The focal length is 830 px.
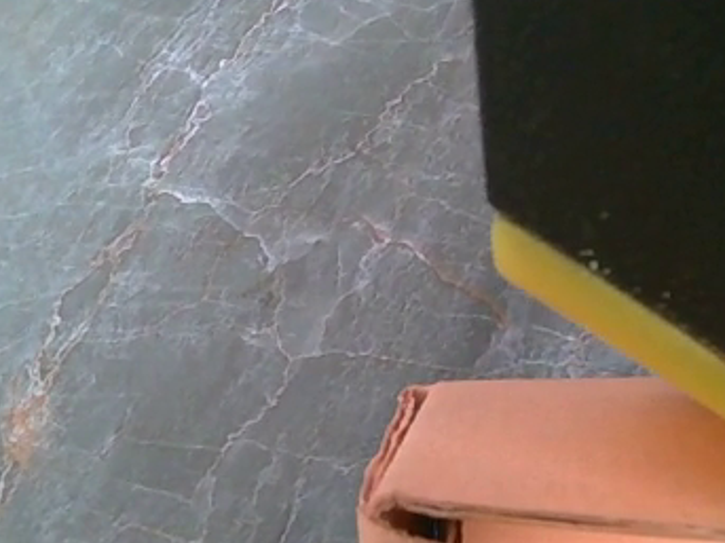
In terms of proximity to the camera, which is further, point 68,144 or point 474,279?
point 68,144

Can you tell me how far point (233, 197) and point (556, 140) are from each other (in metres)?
0.156

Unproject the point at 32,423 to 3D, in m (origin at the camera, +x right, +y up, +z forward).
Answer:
(-0.069, -0.032, 0.177)

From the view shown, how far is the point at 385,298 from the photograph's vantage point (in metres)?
0.170

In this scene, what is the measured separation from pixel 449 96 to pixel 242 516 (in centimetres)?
10.4

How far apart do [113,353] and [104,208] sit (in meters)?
0.041

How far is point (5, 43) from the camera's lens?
9.70 inches

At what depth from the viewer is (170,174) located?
204mm

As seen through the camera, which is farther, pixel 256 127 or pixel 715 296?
pixel 256 127

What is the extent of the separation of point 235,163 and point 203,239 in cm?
2.1

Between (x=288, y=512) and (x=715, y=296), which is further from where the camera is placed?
(x=288, y=512)

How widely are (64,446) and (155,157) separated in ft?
0.243

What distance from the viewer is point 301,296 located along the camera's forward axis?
0.175 metres

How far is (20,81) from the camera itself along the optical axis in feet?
0.775

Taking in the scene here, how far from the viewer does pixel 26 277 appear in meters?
0.198

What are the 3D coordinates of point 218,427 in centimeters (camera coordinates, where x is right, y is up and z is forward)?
(-2.8, -3.1, 16.5)

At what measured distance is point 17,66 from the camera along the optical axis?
0.240 m

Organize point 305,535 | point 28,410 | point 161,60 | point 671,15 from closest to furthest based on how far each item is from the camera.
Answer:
1. point 671,15
2. point 305,535
3. point 28,410
4. point 161,60

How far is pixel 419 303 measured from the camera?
0.167m

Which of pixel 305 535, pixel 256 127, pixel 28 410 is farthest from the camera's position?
pixel 256 127

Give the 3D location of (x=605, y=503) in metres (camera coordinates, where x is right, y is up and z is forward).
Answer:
(0.018, -0.017, 0.058)

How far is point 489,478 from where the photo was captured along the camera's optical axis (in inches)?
2.50
